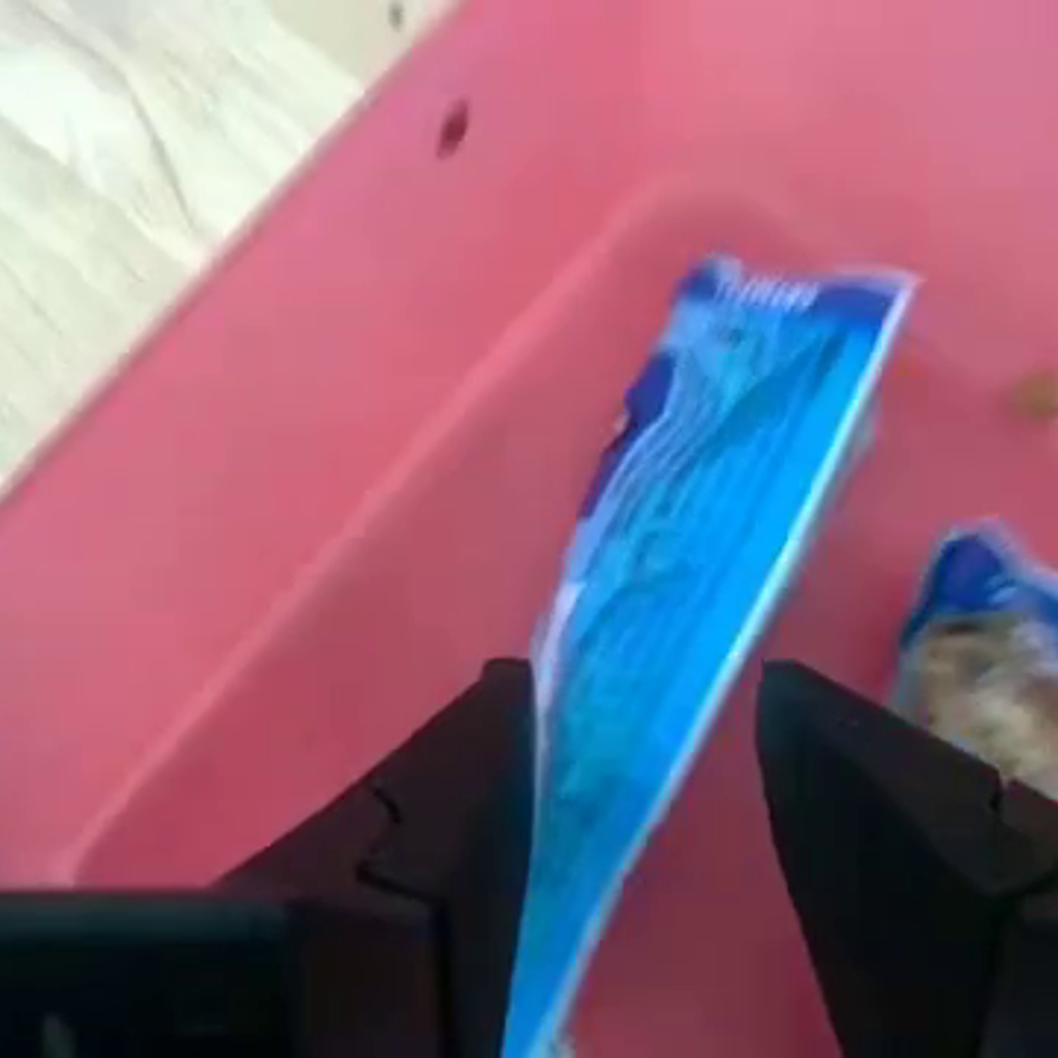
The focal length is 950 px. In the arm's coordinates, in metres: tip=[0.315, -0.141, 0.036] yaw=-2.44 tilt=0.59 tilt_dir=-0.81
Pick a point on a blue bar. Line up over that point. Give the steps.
Blue bar: at (686, 559)
Going straight down, the gripper lands at: (647, 697)
Offset right in the image ≈ 0.006 m
Offset up in the image ≈ 0.018 m
Image right, in the arm's axes = (cos(yaw), sin(yaw)) = (cos(-2.44), sin(-2.44)) = (-0.764, -0.645)
Image up, in the arm's axes = (-sin(yaw), cos(yaw)) = (0.645, -0.764)
Move = offset right × image right + offset up × image up = 0.006 × (-0.764, -0.645) + 0.018 × (0.645, -0.764) = (0.007, -0.018) m
Goal = tip + move = (0.315, -0.141) + (0.007, -0.018) = (0.322, -0.159) m
Distance to move = √(0.007² + (-0.018)²) = 0.019 m
Lined up before moving (within 0.02 m)? 0.019 < 0.02, so yes
